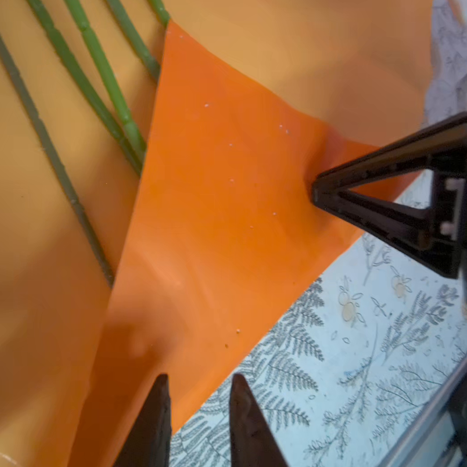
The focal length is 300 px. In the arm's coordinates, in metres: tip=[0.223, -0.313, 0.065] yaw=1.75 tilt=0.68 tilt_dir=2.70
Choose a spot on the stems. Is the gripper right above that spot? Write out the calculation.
Stems: at (95, 50)
Where the gripper would land: (151, 343)
Offset right in the picture ≈ -0.028 m
Offset up in the picture ≈ 0.123 m
Picture right, in the arm's axes = (cos(yaw), sin(yaw)) = (cos(1.75), sin(1.75)) = (-0.178, 0.984)
Picture up, in the arm's axes = (-sin(yaw), cos(yaw)) = (-0.984, -0.178)
Move = offset right · picture right + offset up · picture up = -0.028 · (-0.178, 0.984) + 0.123 · (-0.984, -0.178) = (-0.116, -0.049) m
Goal = tip + move = (0.223, -0.313) + (-0.116, -0.049) = (0.107, -0.362) m
Distance to move = √((-0.116)² + (-0.049)²) = 0.126 m
Lined up (within 0.02 m)? 0.126 ≥ 0.02, so no
